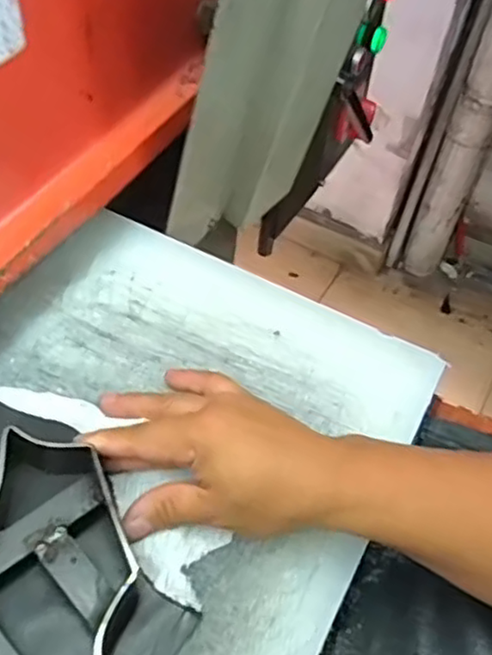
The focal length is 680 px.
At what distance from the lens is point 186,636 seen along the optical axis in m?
0.354

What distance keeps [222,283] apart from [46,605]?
24.9 centimetres

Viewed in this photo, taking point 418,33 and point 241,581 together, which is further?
point 418,33

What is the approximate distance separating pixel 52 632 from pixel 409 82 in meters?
1.533

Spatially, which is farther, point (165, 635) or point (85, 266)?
point (85, 266)

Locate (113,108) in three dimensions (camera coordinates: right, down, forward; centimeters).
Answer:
(-9.6, -15.7, 48.1)

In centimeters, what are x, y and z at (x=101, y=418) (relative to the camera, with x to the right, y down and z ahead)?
(-9.1, 5.7, 42.6)

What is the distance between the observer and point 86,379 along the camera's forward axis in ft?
1.469

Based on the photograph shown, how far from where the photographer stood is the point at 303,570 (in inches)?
14.94

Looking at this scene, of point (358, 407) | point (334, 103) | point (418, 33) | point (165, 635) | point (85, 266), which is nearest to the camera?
point (165, 635)

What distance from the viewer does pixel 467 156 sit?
1.685 m

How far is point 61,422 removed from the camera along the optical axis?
42.5 cm

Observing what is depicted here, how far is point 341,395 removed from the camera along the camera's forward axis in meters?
0.455

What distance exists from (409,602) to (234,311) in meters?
0.219

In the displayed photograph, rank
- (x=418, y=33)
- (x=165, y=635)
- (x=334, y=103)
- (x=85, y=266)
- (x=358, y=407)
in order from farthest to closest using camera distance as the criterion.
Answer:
(x=418, y=33), (x=334, y=103), (x=85, y=266), (x=358, y=407), (x=165, y=635)

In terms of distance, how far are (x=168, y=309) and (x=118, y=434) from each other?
134 millimetres

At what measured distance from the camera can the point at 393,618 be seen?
40.3cm

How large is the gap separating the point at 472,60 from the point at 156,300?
140.4 cm

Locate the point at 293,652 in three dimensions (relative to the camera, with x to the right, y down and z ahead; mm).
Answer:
(24, 165, 351)

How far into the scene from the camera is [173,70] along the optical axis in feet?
1.791

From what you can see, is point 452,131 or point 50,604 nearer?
point 50,604

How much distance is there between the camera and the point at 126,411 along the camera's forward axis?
1.392ft

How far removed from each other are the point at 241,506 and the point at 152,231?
26.3cm
